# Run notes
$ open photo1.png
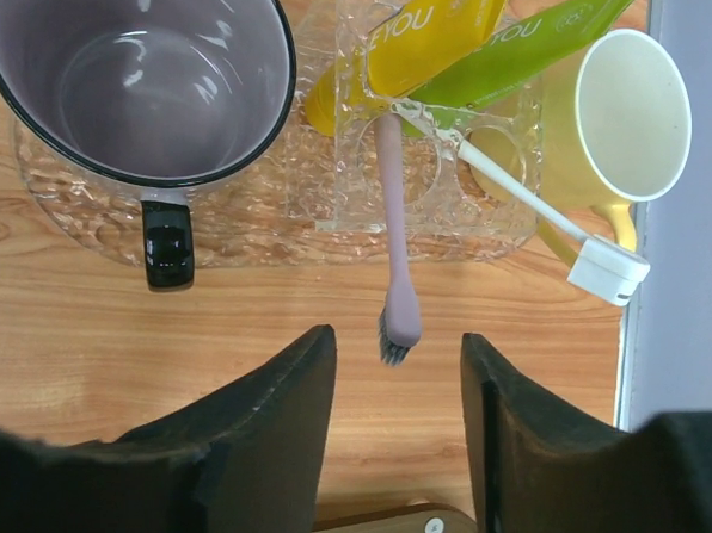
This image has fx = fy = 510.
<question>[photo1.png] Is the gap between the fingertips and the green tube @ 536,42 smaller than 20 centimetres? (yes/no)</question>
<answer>yes</answer>
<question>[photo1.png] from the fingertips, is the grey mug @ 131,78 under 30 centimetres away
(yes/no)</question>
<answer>yes</answer>
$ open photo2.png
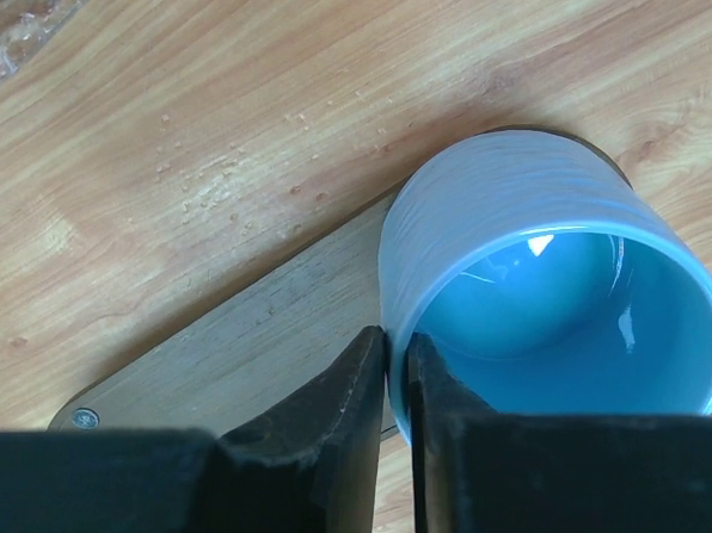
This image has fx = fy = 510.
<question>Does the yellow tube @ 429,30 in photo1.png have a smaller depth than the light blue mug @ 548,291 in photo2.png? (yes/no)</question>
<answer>yes</answer>
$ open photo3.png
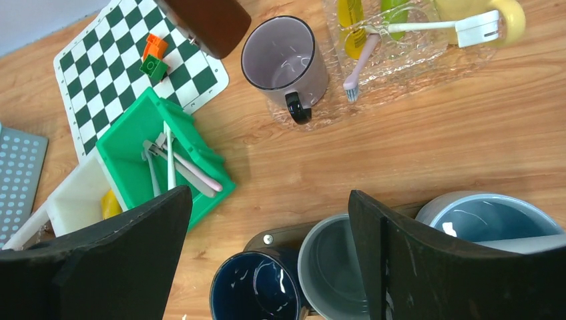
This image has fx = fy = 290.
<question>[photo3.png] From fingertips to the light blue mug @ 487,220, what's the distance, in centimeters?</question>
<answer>about 21.7 centimetres</answer>
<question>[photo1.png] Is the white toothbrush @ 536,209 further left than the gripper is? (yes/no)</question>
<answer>no</answer>
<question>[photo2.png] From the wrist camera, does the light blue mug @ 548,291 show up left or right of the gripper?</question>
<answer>right</answer>
